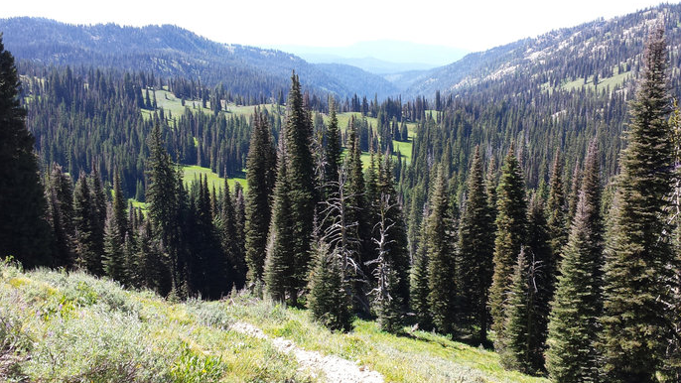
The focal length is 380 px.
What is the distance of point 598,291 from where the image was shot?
23251 millimetres

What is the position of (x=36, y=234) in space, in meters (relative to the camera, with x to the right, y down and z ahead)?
(-16.22, 2.30, 20.73)

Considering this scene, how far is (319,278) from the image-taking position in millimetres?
20548

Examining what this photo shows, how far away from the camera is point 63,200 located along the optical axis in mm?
46587

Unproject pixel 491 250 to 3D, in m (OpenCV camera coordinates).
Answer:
(13.85, 5.40, 35.02)

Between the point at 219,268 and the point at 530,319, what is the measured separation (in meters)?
43.6

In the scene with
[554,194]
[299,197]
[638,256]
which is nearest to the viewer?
[638,256]

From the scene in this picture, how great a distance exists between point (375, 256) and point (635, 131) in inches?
914

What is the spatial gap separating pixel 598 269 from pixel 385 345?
1804 centimetres

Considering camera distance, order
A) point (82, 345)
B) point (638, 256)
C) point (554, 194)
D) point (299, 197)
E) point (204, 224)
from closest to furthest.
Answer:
point (82, 345) → point (638, 256) → point (299, 197) → point (554, 194) → point (204, 224)

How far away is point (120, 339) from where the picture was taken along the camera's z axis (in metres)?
5.76

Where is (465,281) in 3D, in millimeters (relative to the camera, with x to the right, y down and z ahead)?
(11807, 8501, 36337)

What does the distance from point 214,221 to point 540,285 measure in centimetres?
5306

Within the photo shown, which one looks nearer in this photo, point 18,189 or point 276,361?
point 276,361

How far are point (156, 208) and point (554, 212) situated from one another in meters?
45.5

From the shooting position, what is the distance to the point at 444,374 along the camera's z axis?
11964 millimetres

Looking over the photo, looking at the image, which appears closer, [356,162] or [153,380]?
[153,380]

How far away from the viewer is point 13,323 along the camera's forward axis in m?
5.90

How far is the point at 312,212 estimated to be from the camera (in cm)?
3334

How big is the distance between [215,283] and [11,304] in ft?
172

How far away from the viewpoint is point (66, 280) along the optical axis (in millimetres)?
12159

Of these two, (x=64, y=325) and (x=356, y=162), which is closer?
(x=64, y=325)

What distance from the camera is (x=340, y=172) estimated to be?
28.6 m
